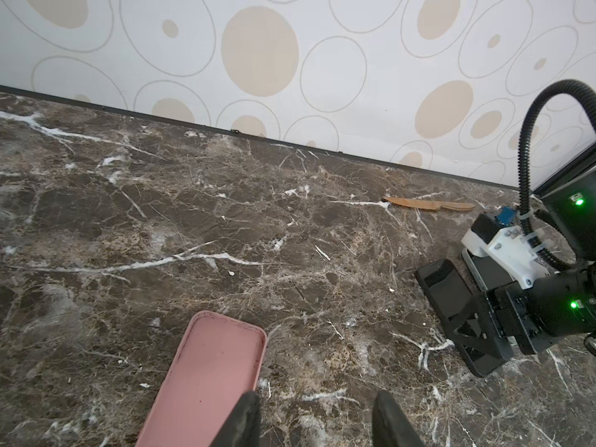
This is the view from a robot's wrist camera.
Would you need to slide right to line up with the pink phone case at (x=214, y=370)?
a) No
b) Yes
a) No
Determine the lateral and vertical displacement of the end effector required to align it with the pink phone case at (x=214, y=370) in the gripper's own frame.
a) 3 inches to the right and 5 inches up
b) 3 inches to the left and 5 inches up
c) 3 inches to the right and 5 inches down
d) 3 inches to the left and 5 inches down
d) 3 inches to the left and 5 inches down
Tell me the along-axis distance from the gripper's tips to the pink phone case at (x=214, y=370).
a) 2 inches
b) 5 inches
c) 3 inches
b) 5 inches
